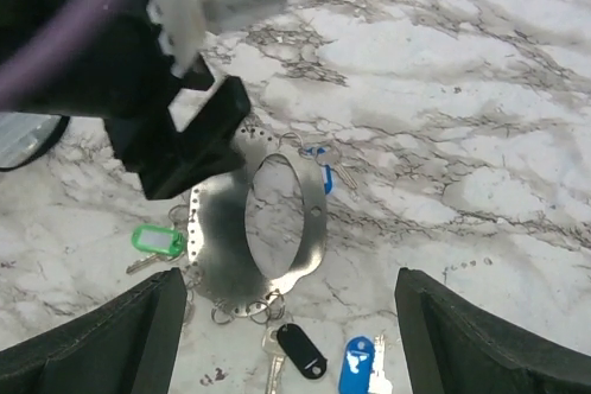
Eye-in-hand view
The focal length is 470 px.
[request] To put the blue-tagged key at (358, 351) where the perforated half-round metal plate at (233, 280) is, should it go right or left in the photo?
[reply] Left.
[request] As pictured, are the gripper fingers to the left or the right of the bare metal key at (272, 348)?
[reply] Right.
[request] Tell me if the bare metal key at (272, 348) is up or down from the perforated half-round metal plate at (233, 280) in this photo.
[reply] Down.
[request] The perforated half-round metal plate at (233, 280) is the goal: which vertical direction on screen gets the blue-tagged key at (358, 351) there?
[reply] Up.
